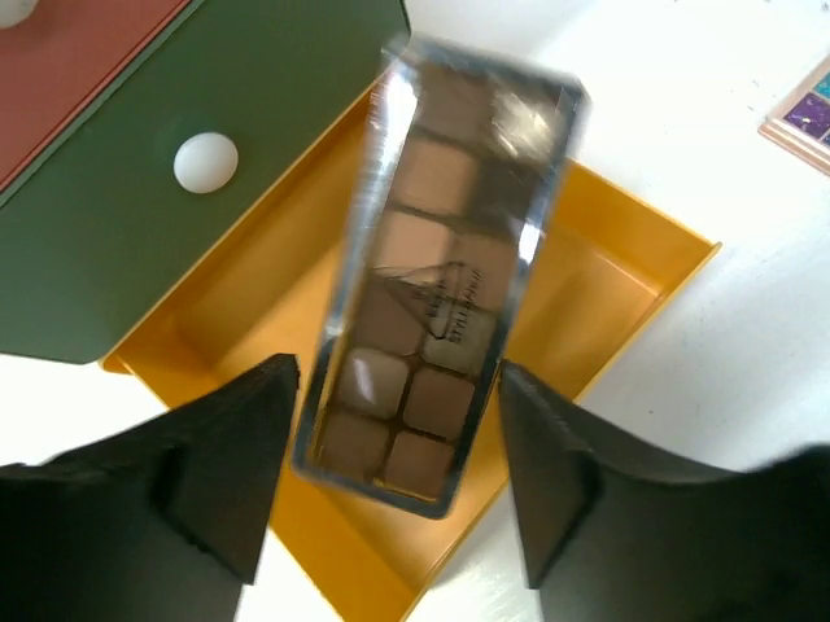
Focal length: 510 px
[request] Forward distance along the gripper's pointing direction, fingertips to the multicolour palette seen at (796, 123)? In cm, please. Number only.
[reply] 13.8
[request] Does the yellow drawer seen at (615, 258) lie closer than 30 cm to the tips of the claw? Yes or no?
[reply] Yes
[request] Sideways, where's the multicolour palette seen at (796, 123) compared to the fingertips? In cm, please. Number only. Positive means left.
[reply] -18.3
